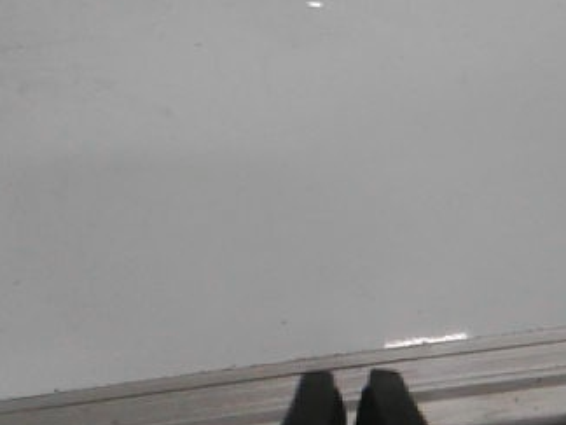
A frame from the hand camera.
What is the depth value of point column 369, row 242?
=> Looks like 7.0 inches.
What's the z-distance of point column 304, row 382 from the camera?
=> 4.2 inches or so.
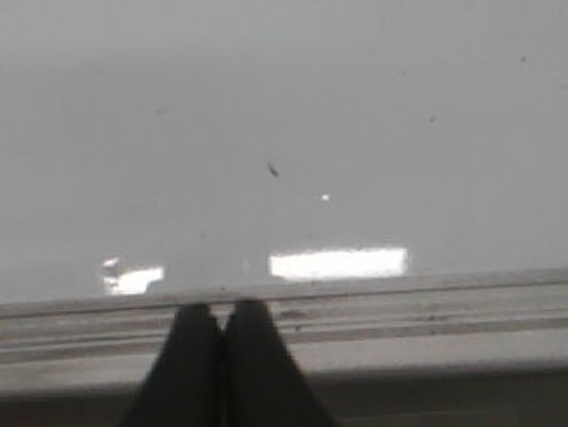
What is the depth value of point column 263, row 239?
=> Looks like 7.2 inches.
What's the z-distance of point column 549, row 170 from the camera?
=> 7.5 inches or so.
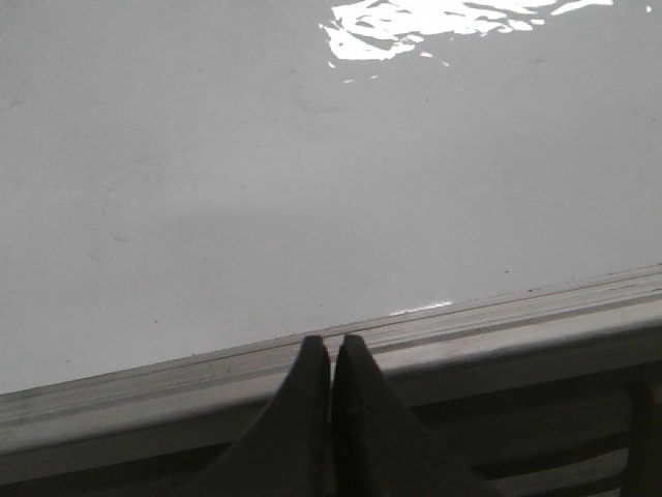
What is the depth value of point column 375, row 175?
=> Looks like 7.1 inches.
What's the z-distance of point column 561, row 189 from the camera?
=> 6.8 inches or so.
